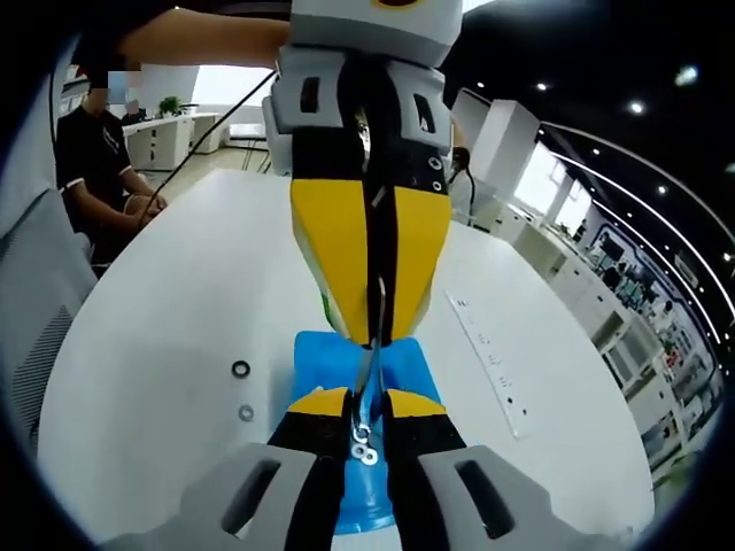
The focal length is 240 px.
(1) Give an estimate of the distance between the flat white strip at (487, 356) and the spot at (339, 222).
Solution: Approximately 352 millimeters.
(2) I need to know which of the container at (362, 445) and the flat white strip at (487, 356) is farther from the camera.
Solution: The flat white strip.
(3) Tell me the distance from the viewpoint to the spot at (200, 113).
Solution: Approximately 2690 millimeters.
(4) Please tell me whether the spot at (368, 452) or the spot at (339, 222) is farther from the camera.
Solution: The spot at (368, 452).
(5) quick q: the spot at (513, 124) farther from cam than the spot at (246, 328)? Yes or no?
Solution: Yes.
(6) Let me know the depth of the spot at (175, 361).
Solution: Approximately 172 millimeters.
